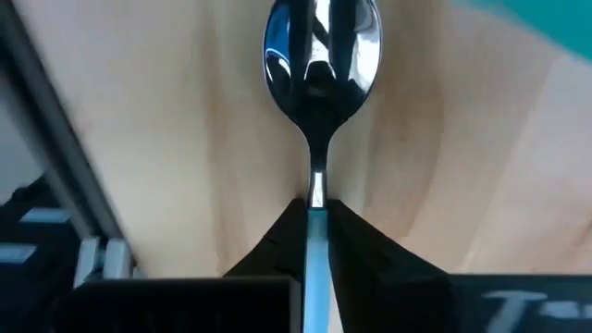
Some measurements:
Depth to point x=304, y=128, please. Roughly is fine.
Maybe 9cm.
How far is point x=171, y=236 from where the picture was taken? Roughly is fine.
It's 12cm away.
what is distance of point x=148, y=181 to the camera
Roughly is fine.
Close to 11cm.
